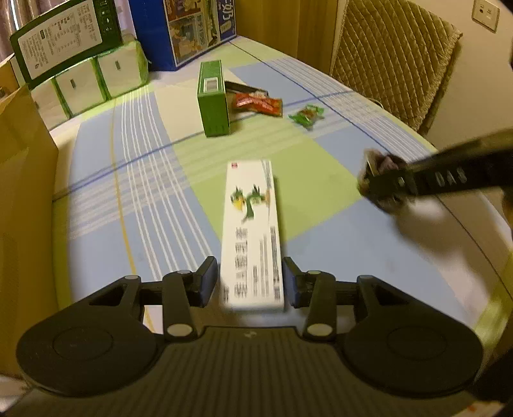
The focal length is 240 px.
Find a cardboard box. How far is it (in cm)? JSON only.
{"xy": [252, 278], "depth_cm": 13.6}
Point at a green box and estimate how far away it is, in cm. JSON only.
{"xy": [211, 83], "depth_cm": 24.6}
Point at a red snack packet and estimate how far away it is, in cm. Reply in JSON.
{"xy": [253, 102], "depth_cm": 29.2}
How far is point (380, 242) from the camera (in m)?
0.180
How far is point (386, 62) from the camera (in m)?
0.584
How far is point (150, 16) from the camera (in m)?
0.321
